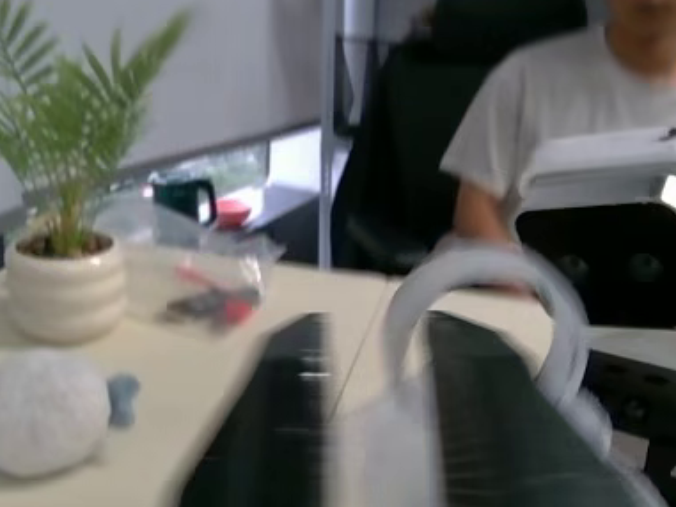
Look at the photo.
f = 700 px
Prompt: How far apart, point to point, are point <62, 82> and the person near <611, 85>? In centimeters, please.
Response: 88.8 centimetres

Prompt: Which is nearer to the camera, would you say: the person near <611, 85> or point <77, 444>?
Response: point <77, 444>

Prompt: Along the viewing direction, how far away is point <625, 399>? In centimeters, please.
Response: 17.1 centimetres

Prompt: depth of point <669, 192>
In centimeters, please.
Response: 15.6 centimetres

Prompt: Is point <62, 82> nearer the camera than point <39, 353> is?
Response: nope

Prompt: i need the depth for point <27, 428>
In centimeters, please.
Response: 37.7 centimetres

